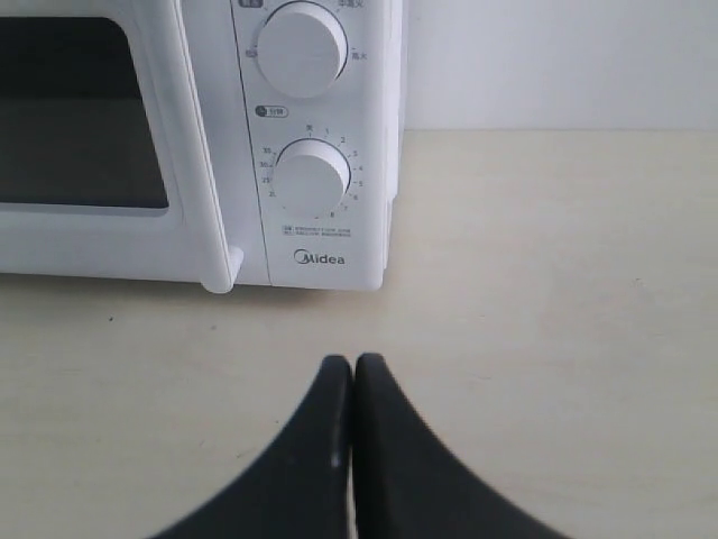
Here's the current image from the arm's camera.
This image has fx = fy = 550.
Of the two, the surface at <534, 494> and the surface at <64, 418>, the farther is the surface at <64, 418>.
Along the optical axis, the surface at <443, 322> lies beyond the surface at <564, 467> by 9.2cm.
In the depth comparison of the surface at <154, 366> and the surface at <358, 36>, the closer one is the surface at <358, 36>.
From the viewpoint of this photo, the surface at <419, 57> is 60.3cm away.
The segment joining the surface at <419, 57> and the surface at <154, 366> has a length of 42.2cm.
